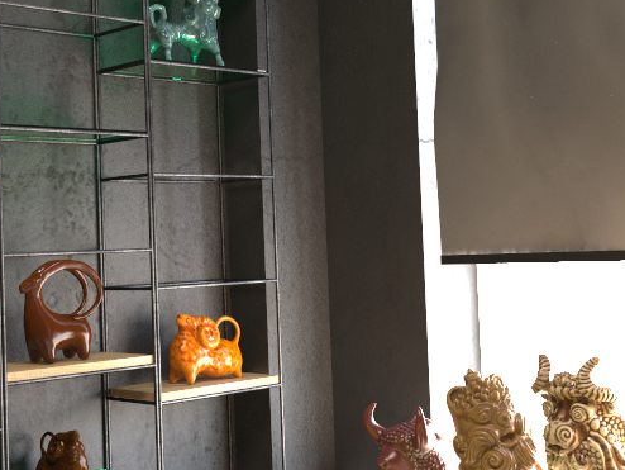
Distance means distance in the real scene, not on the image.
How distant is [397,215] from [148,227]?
0.82m

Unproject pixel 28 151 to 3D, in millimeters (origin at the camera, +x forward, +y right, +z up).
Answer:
(3320, -842, 248)

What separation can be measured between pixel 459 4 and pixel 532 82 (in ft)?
1.25

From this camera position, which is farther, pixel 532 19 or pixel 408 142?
pixel 408 142

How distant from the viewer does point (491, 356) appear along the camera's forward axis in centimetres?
379

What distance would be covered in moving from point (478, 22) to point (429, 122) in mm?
388

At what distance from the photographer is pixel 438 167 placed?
3.57 meters

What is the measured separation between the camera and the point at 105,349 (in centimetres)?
348

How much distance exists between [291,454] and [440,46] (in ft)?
4.72

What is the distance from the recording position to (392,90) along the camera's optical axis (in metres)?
3.71

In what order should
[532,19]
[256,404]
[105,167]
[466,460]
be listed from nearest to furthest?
[466,460] → [532,19] → [105,167] → [256,404]

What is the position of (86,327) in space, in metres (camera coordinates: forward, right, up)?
(3.21, -0.64, -0.26)

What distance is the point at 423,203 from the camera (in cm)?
363

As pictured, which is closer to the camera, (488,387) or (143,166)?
(488,387)

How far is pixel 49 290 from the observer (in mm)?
3357

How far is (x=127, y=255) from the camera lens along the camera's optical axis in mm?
3558

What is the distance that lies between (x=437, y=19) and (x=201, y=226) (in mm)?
1039

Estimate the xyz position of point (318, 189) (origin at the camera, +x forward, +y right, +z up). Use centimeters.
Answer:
(392, 2, 16)

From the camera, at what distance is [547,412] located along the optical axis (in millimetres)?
2547

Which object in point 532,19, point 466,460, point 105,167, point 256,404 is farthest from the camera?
point 256,404

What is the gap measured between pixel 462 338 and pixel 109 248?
3.94 ft

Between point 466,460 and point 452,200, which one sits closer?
point 466,460

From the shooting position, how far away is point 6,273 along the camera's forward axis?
3259 millimetres
